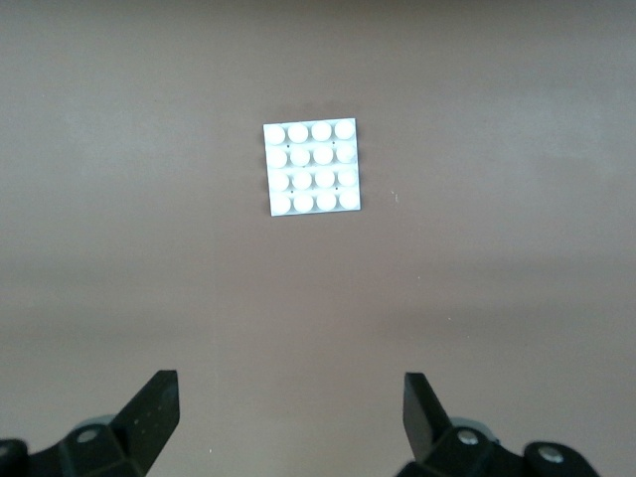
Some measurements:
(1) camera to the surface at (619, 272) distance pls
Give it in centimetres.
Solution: 56.2 cm
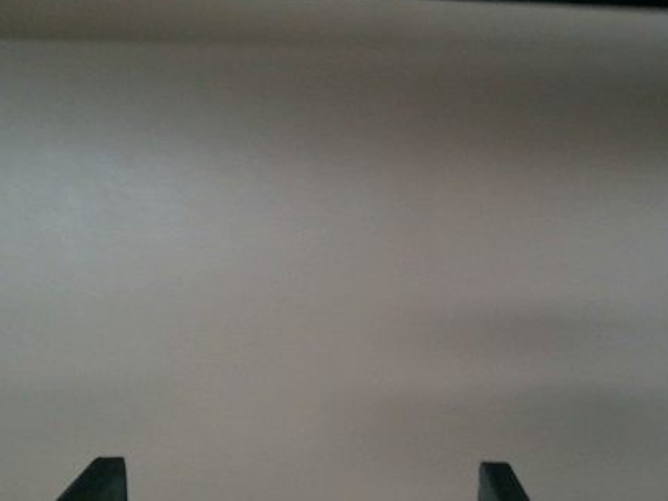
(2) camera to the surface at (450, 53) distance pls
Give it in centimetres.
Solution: 44.0 cm
